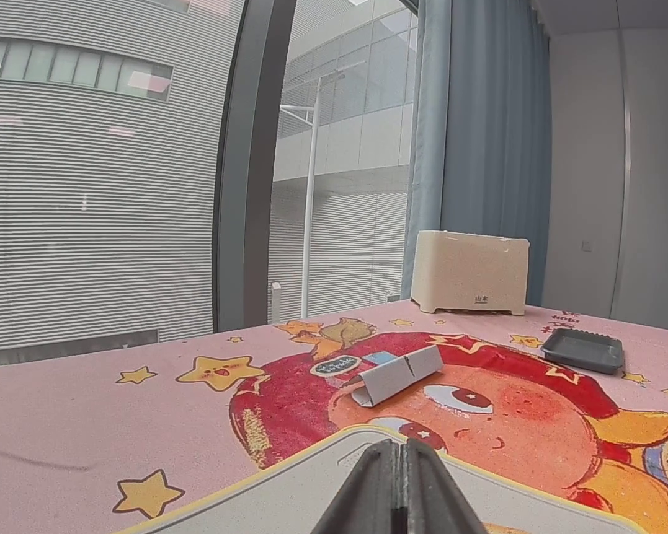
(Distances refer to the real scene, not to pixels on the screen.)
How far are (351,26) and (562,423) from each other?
1.271 metres

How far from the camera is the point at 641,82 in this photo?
1.582 metres

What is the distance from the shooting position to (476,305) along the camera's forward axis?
58.8cm

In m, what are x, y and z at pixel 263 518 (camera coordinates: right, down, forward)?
(-0.037, 0.118, 0.129)

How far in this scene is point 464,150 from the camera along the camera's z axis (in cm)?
103.8

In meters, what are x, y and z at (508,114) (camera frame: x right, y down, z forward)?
(0.910, -0.839, 1.494)

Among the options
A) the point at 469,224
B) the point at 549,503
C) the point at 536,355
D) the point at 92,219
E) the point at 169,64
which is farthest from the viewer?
the point at 469,224

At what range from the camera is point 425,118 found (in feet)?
3.346

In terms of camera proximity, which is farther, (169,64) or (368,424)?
(169,64)

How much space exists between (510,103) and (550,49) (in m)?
1.435

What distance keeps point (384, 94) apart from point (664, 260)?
88.35 inches

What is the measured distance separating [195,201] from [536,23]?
9.083 feet

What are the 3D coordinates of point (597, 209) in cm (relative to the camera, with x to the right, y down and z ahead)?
(196.4, -46.2, 193.7)

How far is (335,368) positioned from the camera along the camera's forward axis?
0.325 m

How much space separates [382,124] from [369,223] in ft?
1.268

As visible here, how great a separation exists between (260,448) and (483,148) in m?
1.157

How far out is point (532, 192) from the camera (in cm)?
186.0

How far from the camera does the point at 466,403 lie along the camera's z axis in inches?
9.79

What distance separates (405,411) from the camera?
0.240 m

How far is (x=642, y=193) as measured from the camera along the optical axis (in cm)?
166.8

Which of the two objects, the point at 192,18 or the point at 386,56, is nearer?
the point at 192,18

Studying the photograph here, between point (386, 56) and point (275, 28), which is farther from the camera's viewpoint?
point (386, 56)

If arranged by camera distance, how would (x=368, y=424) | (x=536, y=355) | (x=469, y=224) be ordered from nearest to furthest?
(x=368, y=424), (x=536, y=355), (x=469, y=224)
